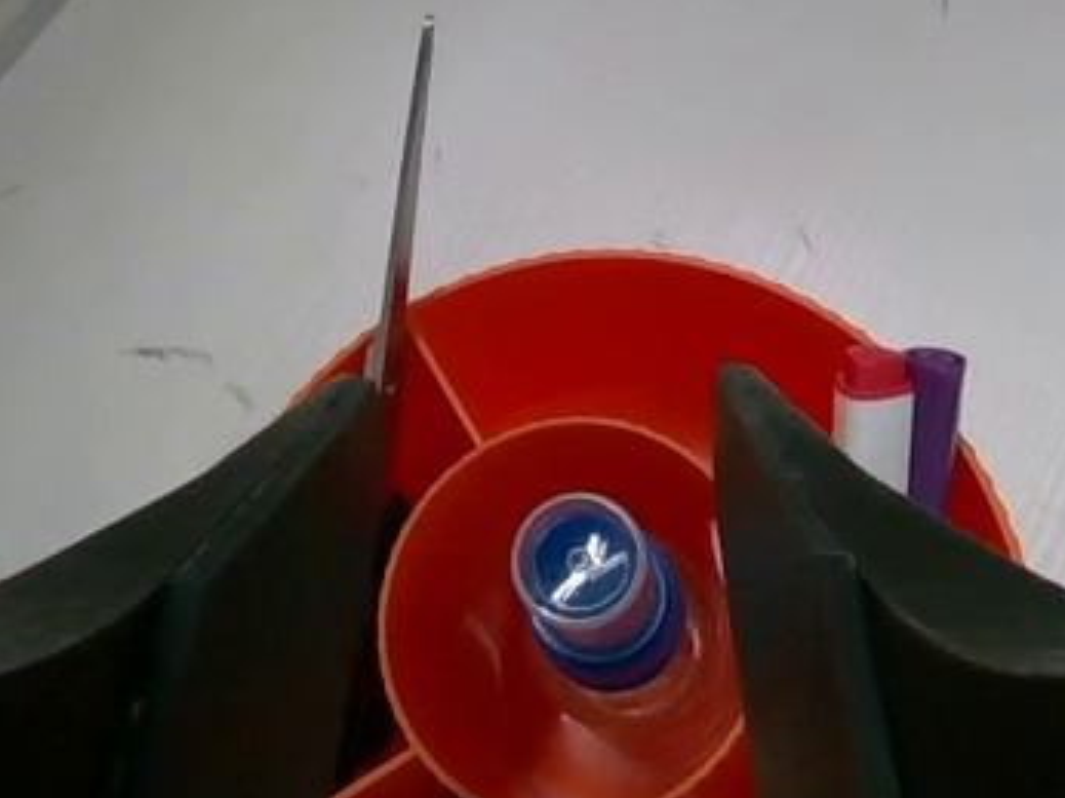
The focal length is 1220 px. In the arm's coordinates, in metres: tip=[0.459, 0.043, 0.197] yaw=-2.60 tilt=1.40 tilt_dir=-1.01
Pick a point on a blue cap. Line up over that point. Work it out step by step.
Blue cap: at (598, 590)
Where the gripper would land: (596, 498)
Offset right in the image: about 0.001 m
Offset up in the image: about -0.014 m
Image right, in the arm's axes = (cos(yaw), sin(yaw)) = (cos(-2.60), sin(-2.60)) = (-0.857, -0.516)
Image up, in the arm's axes = (-sin(yaw), cos(yaw)) = (0.516, -0.857)
Move = offset right * image right + offset up * image up = 0.001 * (-0.857, -0.516) + (-0.014) * (0.516, -0.857) = (-0.008, 0.011) m
Target = tip + move = (0.459, 0.043) + (-0.008, 0.011) = (0.451, 0.054) m
Distance to move = sqrt((-0.008)^2 + 0.011^2) = 0.014 m
Lined up already (within 0.02 m)? 0.014 < 0.02, so yes
